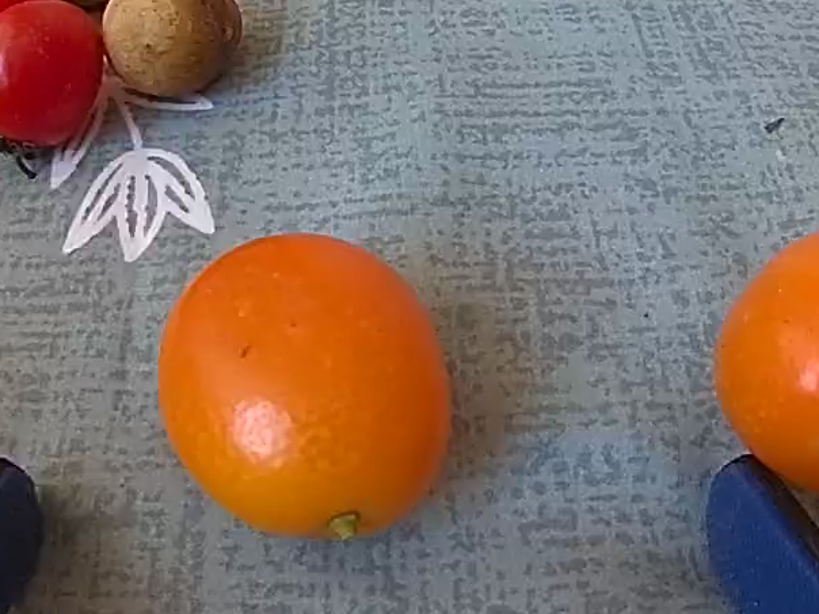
Which of the two gets the smaller horizontal pixel coordinate, the large orange at (303, 385) or the small brown fruit at (167, 23)?
the small brown fruit
When rendering a z-buffer whose values increase with distance from the camera, which has the smaller value, the small brown fruit at (167, 23) or the large orange at (303, 385)?
the large orange
If this were one lens of a stereo pair, which would show the larger disparity between left and right images: the small brown fruit at (167, 23) or the large orange at (303, 385)?
the large orange
Going sideways from the left border of the picture to the small brown fruit at (167, 23), would the path cross the large orange at (303, 385)'s horizontal position?
no
Does a band rising from the image's bottom edge touch the small brown fruit at (167, 23) before it touches the large orange at (303, 385)?
no
